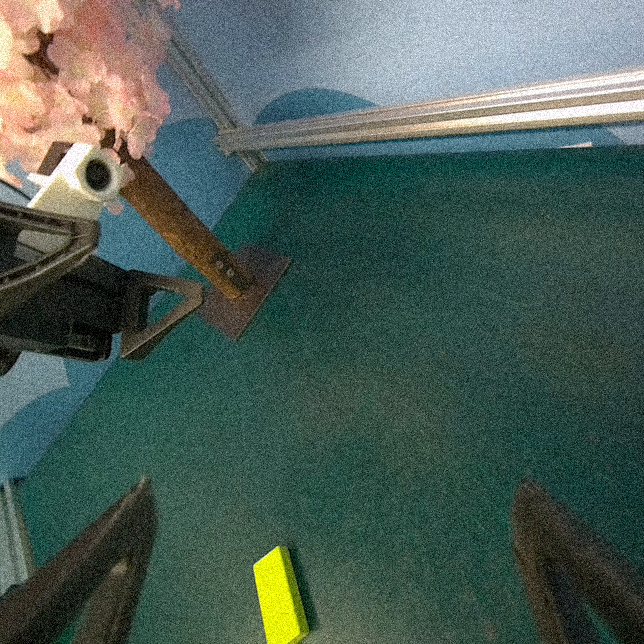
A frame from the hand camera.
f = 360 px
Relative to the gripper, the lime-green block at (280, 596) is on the left.
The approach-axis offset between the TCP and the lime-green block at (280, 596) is 10.4 cm.
